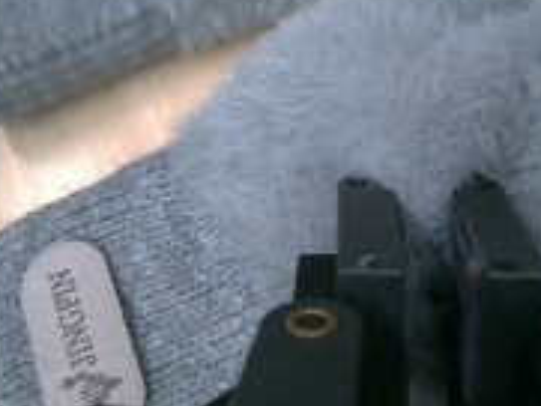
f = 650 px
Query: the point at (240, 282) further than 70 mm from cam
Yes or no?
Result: yes
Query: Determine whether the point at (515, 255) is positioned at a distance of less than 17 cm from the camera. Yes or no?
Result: yes
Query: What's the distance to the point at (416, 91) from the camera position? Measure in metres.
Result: roughly 0.089 m
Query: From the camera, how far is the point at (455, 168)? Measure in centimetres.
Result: roughly 8.5 cm
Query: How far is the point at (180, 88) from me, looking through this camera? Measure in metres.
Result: roughly 0.189 m
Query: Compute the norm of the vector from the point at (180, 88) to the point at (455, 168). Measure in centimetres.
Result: roughly 11.9 cm
